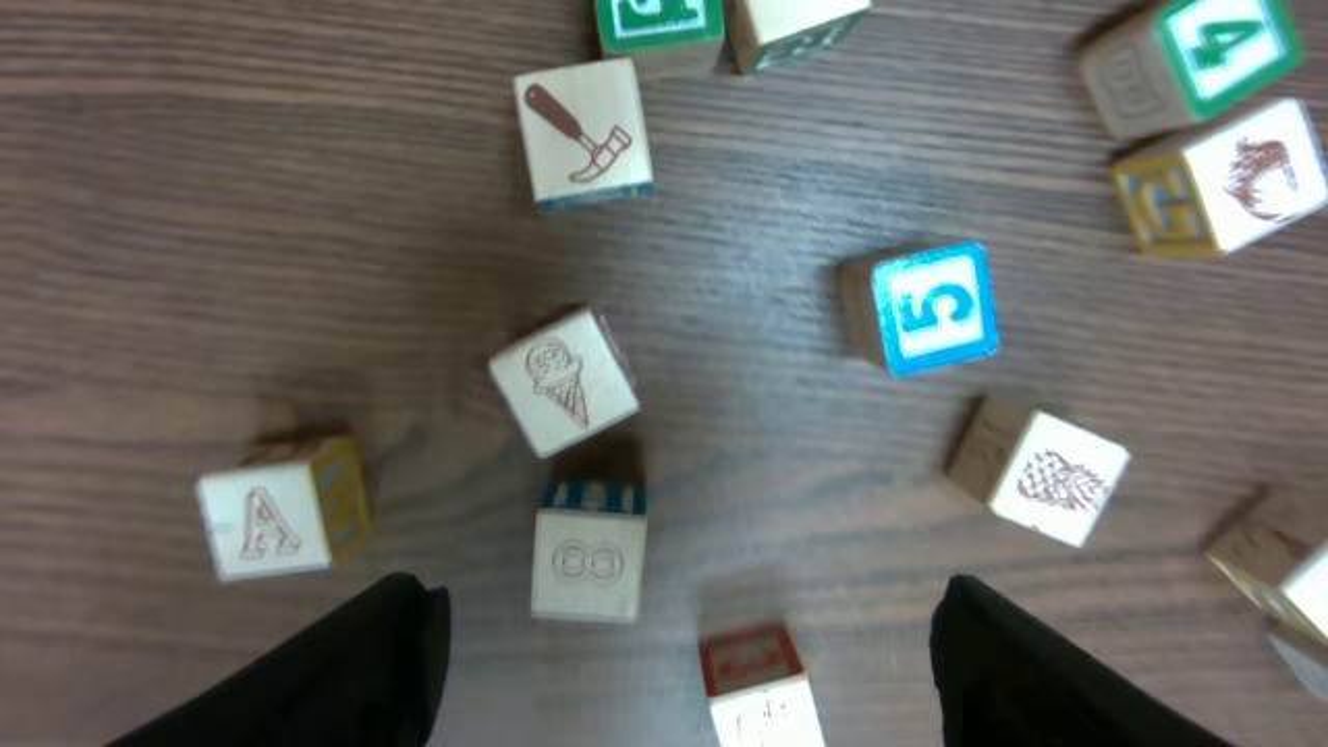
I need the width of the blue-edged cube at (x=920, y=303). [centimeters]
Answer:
3.9 cm
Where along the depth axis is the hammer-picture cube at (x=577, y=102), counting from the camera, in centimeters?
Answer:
16.4 cm
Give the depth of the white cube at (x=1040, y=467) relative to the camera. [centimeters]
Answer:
18.3 cm
